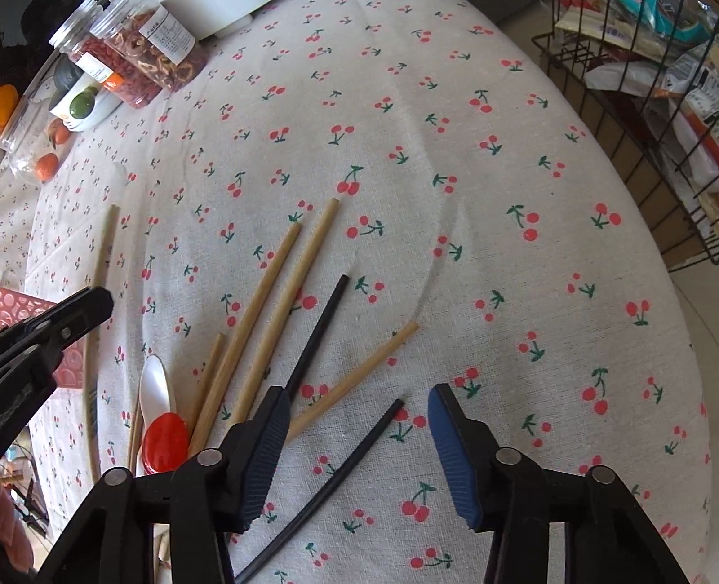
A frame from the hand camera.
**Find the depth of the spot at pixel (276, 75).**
About 0.200 m.

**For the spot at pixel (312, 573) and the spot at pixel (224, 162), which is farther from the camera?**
The spot at pixel (224, 162).

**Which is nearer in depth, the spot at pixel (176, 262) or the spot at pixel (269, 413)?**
The spot at pixel (269, 413).

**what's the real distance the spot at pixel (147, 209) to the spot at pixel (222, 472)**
About 0.222 m.

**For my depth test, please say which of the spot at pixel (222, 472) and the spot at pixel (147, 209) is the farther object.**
The spot at pixel (147, 209).

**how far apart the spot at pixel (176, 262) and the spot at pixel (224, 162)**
About 0.073 m.

